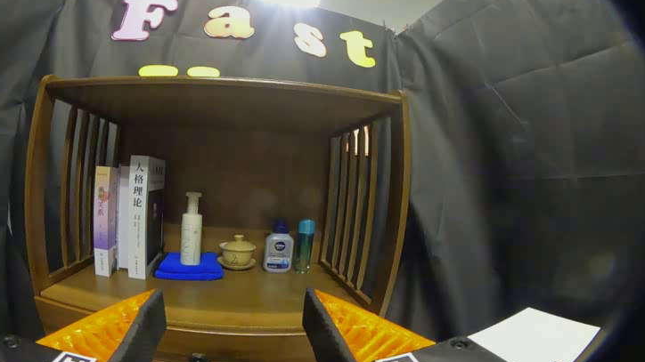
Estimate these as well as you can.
> From the camera's point of view, is the closed drawer seen at [235, 356] more than 70 cm away?
[1] Yes [2] No
2
> Which is farther away in this picture, pixel [279, 26] or pixel [337, 314]?
[1] pixel [337, 314] [2] pixel [279, 26]
2
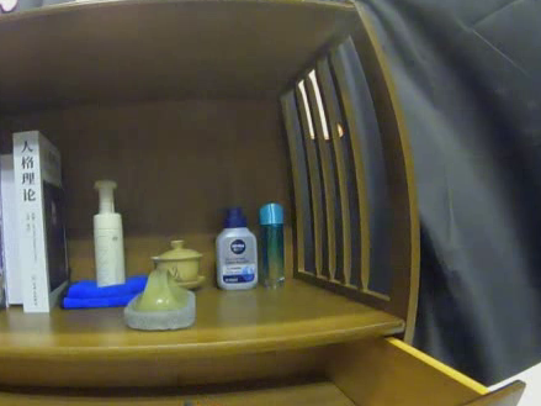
> From the camera's point of view, is the folded blue cloth seen at [101, 294] more than 21 cm away?
[1] Yes [2] No
1
> Which is farther away in this picture, pixel [260, 195] or the white pump bottle seen at [110, 233]?
[1] pixel [260, 195] [2] the white pump bottle seen at [110, 233]
1
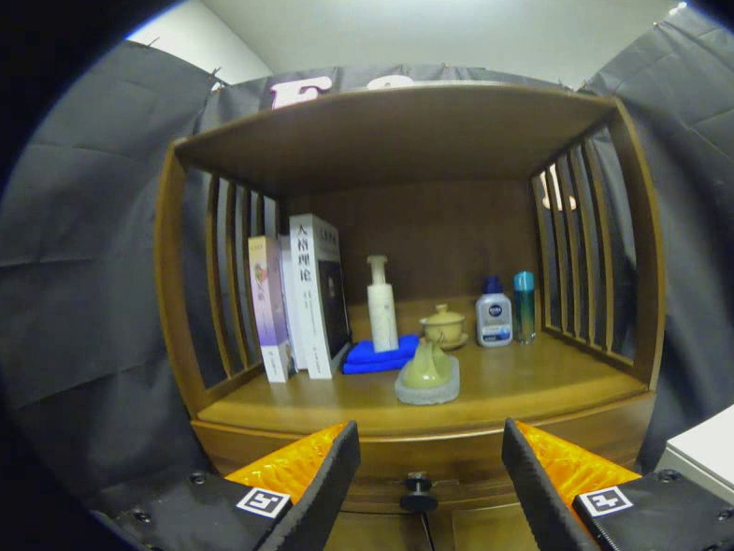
> From the camera's point of view, is the blue cloth seen at [378, 355] more than 30 cm away?
[1] Yes [2] No
1
> Which is farther away in this picture, the wooden cabinet seen at [410, 237] or the white pump bottle seen at [381, 307]?
[1] the wooden cabinet [2] the white pump bottle
1
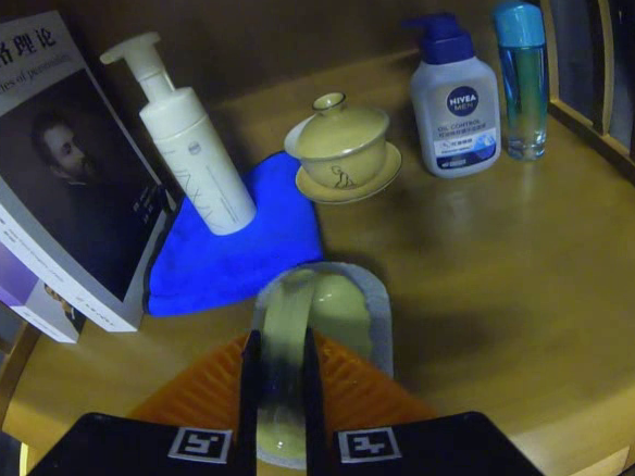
> From the camera's point of view, is the dark blue pump seen at [448, 45] more than 30 cm away?
[1] Yes [2] No
2
> Which is farther away in this picture, the saucer seen at [351, 196] or the white pump-top foam bottle seen at [187, 137]?
[1] the saucer [2] the white pump-top foam bottle
1
